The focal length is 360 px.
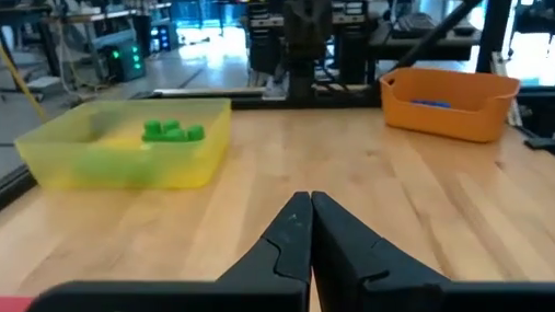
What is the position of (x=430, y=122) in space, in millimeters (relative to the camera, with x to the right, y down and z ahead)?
(244, -54, 562)

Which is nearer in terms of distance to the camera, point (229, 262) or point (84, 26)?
point (229, 262)

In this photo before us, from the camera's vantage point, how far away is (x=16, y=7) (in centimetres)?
377.5

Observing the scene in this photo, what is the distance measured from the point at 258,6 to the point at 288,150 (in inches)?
8.69

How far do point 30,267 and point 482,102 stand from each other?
0.686m

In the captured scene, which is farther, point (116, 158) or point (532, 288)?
point (116, 158)

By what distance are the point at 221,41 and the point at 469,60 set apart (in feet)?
14.305

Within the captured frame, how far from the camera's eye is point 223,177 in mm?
478

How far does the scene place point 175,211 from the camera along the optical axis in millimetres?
410

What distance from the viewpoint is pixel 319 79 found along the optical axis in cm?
79.8

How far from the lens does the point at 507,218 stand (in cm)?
37.2

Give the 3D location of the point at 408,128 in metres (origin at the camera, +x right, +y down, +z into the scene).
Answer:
(0.220, -0.046, 0.591)

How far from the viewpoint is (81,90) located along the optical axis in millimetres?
4411

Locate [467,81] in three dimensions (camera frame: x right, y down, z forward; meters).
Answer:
(0.337, -0.132, 0.622)

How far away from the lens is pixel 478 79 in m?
0.609

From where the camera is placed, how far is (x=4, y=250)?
359 mm

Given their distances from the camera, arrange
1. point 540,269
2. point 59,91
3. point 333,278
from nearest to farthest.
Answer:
point 333,278, point 540,269, point 59,91

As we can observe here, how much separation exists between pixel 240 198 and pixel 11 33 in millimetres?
5414

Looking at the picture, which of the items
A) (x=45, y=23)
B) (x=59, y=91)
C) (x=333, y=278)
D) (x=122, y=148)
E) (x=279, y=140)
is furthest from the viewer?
(x=59, y=91)

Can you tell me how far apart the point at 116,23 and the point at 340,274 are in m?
5.158

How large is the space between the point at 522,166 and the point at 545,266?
8.04 inches

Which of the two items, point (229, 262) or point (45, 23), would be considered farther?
point (45, 23)

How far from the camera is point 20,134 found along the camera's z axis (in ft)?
10.515
